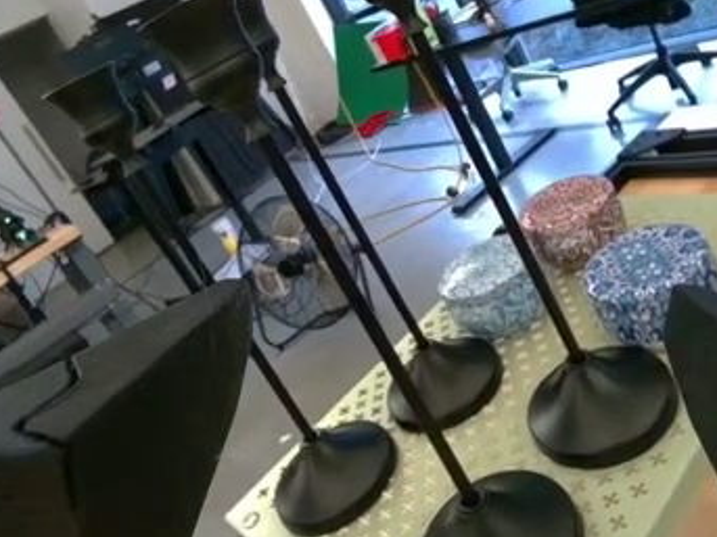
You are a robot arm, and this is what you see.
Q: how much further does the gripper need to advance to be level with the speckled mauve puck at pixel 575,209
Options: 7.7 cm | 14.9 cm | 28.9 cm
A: 28.9 cm
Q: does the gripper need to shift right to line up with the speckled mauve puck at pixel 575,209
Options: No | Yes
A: Yes
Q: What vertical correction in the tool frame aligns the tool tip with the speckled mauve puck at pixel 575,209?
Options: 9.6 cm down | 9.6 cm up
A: 9.6 cm down
